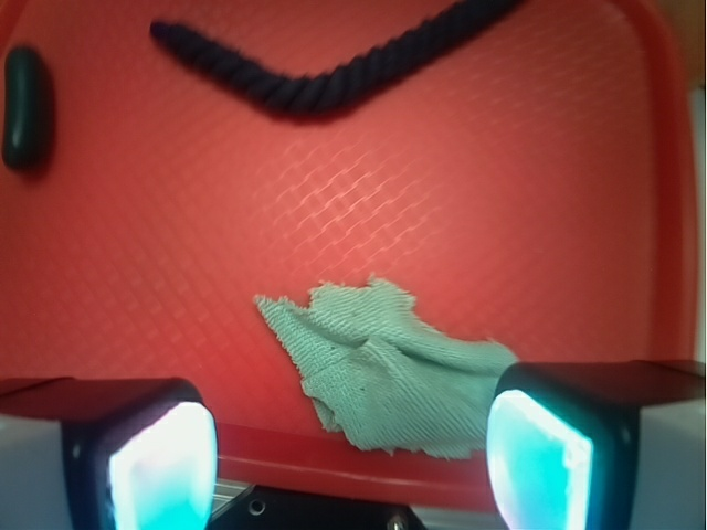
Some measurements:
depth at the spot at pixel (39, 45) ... 17.4 centimetres
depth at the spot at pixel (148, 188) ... 16.8 centimetres
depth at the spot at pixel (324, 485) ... 14.5 centimetres
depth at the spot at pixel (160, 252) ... 16.7 centimetres
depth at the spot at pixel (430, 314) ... 16.2 centimetres
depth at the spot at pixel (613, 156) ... 17.1 centimetres
